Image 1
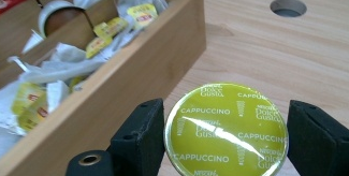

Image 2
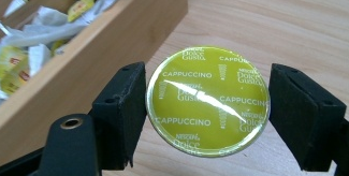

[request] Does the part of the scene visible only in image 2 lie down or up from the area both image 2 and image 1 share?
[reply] down
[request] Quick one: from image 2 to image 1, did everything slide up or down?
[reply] down
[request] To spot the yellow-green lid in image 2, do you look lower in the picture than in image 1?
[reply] no
